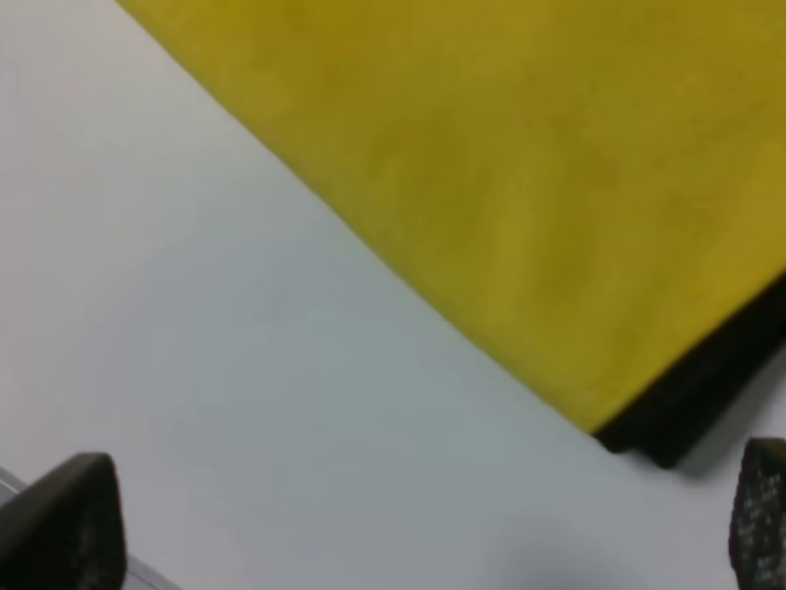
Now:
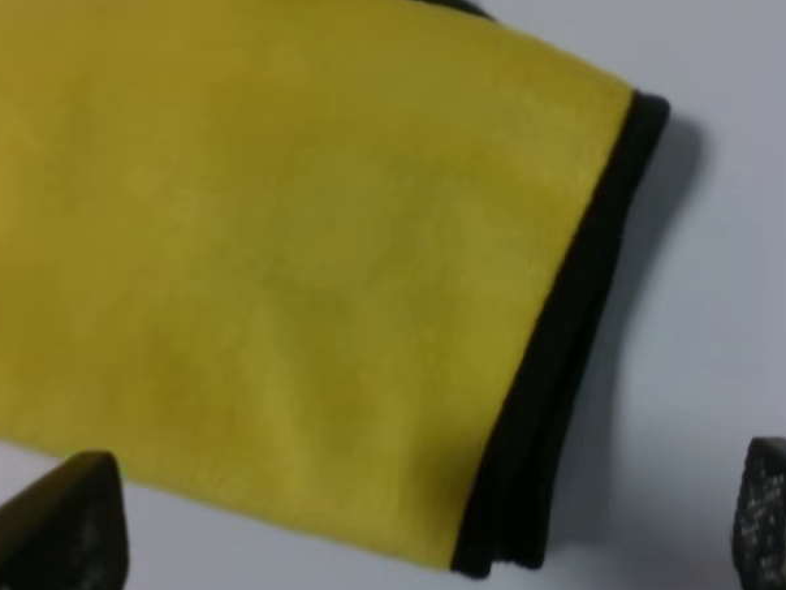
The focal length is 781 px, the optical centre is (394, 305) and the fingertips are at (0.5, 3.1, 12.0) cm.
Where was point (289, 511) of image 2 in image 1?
[478, 324]
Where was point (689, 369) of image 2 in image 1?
out of view
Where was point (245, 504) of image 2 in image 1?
[443, 300]
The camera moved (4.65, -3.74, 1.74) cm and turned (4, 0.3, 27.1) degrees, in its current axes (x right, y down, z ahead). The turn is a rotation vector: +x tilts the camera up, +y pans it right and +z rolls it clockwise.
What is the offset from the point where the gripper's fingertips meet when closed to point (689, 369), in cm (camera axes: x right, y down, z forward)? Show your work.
Same point in image 1: out of view, so can't triangulate
Depth by eye ≈ 20.9 cm
Right of the camera = (x - centre x) × depth / focal length = (689 - 394) × 20.9 / 781 = 7.9 cm
Down from the camera = (y - centre y) × depth / focal length = (369 - 305) × 20.9 / 781 = 1.7 cm
Offset = (right, down, depth) - fingertips = (7.9, 1.7, 20.9) - (0.5, 3.1, 12.0) = (7.4, -1.4, 8.9) cm
Is that point where the fingertips would close? no
